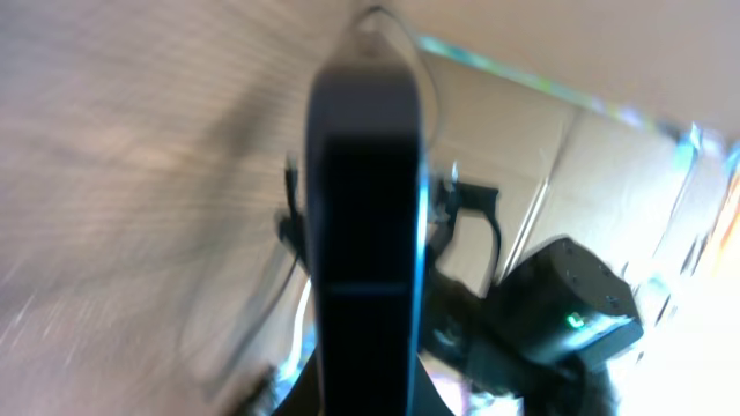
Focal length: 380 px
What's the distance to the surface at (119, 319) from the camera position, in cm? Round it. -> 22 cm or so.
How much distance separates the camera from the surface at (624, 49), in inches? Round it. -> Roughly 27 in from the viewpoint.
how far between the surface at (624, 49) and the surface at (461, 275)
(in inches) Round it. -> Just about 25 in.
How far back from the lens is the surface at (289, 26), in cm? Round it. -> It's roughly 28 cm from the lens.
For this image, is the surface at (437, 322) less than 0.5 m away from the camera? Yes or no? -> yes
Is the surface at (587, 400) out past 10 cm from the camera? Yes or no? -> yes
